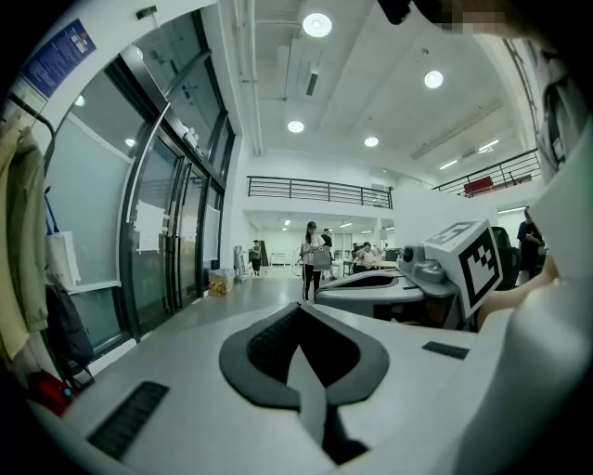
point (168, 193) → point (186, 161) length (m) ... 0.67
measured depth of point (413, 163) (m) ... 5.70
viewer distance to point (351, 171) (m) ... 5.56
